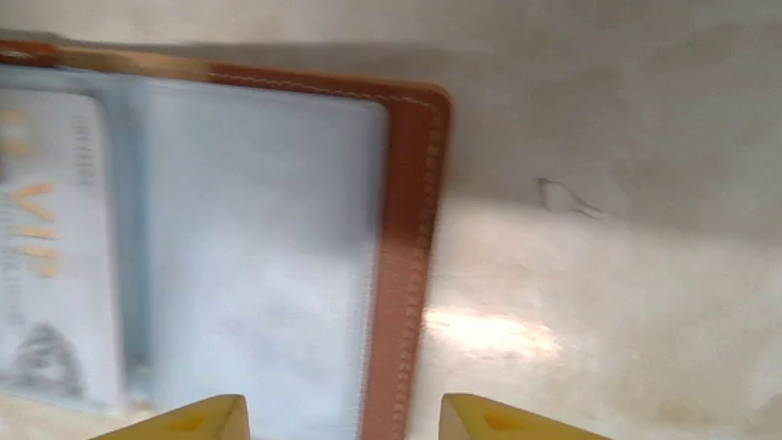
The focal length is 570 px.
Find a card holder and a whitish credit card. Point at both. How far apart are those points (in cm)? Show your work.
Card holder: pixel (275, 194), depth ≈ 13.1 cm
Whitish credit card: pixel (22, 269), depth ≈ 15.4 cm
Difference in the image plane ≈ 7.5 cm
Depth difference = 15.4 - 13.1 = 2.3 cm
Straight-line distance = √(difference in the image plane² + depth difference²) = √(7.5² + 2.3²) = 7.8 cm
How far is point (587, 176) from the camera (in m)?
0.130
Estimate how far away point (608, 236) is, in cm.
13.3
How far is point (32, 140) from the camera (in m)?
0.143
